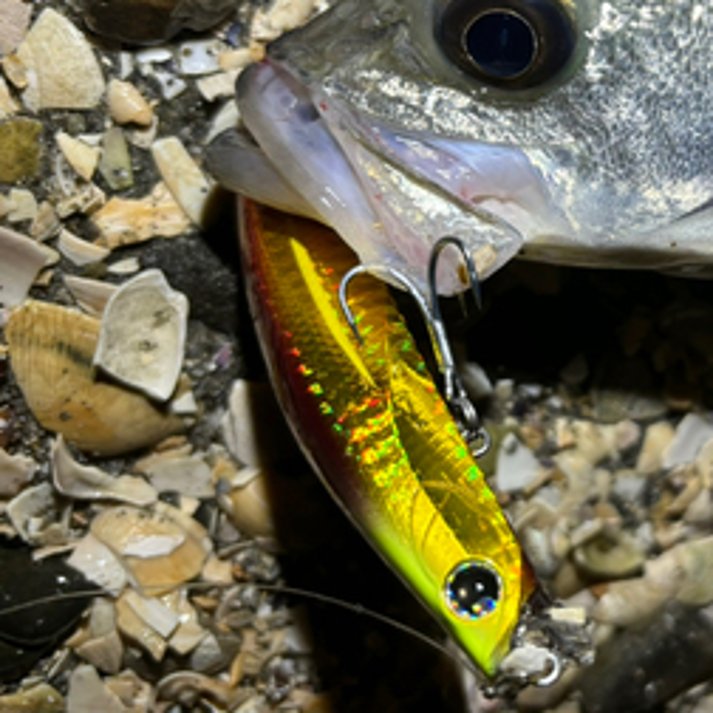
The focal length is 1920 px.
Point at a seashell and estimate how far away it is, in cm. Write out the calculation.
Position in the image: (77, 386)
Edge pixels: (12, 315), (140, 445)
Size in pixels = √((140 - 12)² + (445 - 315)²) = 182 px
Actual size ≈ 2.3 cm
Distance = focal length · actual size / size in pixels = 1920 · 2.3 / 182 = 24.3 cm
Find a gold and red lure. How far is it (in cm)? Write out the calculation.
Position in the image: (397, 448)
Edge pixels: (244, 199), (538, 680)
Size in pixels = √((538 - 244)² + (680 - 199)²) = 564 px
Actual size ≈ 6.4 cm
Distance = focal length · actual size / size in pixels = 1920 · 6.4 / 564 = 21.8 cm
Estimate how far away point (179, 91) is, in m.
0.246
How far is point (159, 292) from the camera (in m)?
0.246
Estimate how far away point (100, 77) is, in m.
0.243
